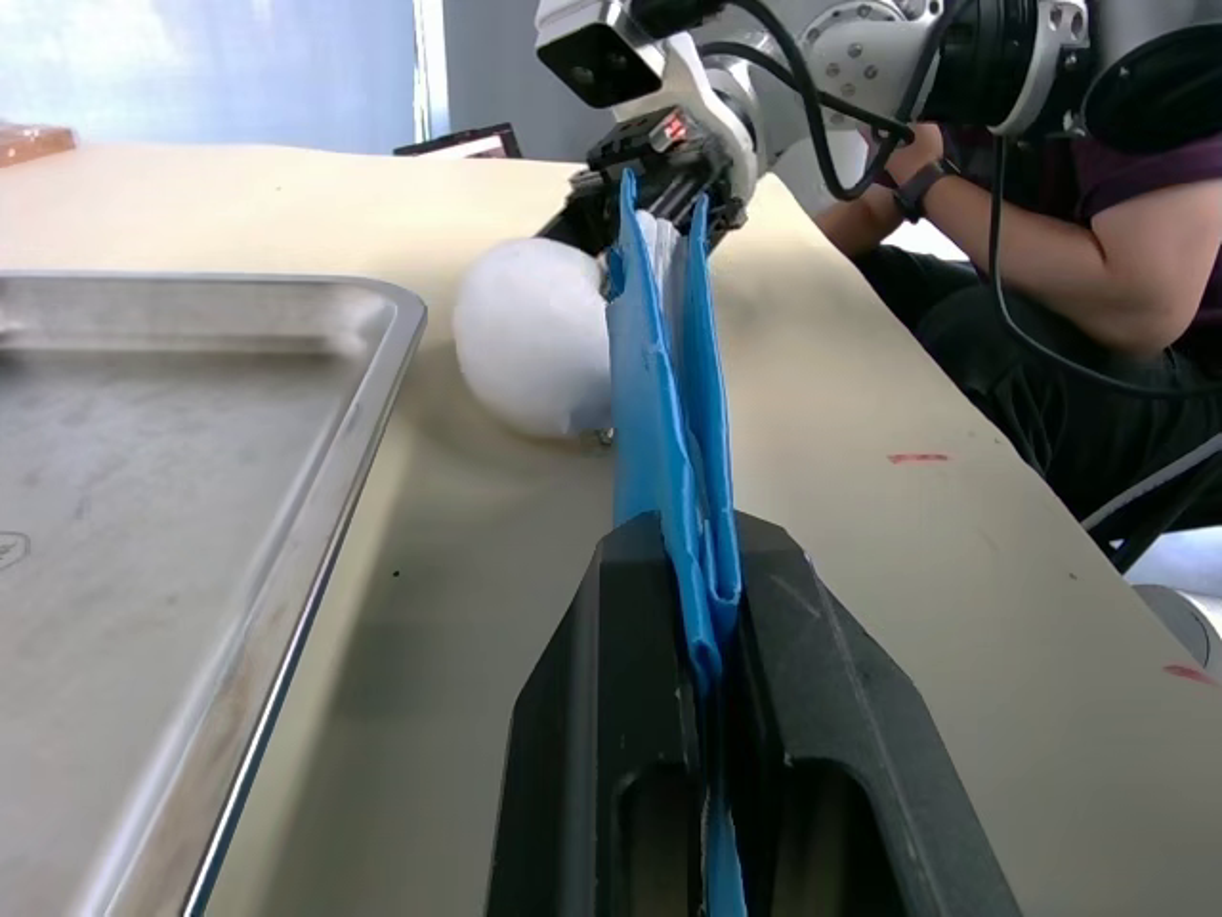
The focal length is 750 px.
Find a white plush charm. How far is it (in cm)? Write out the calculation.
Position in the image: (531, 344)
Endpoints: (525, 239), (536, 434)
Span in the image = √((536 - 525)² + (434 - 239)²) = 195 px
True span ≈ 6.6 cm
Distance = focal length · true span / span in the image = 750 · 6.6 / 195 = 25.4 cm
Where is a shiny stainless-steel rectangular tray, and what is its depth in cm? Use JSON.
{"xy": [193, 421], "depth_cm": 24.7}
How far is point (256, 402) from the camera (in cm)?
25.8
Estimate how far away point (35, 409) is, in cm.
25.2
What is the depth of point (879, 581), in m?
0.19
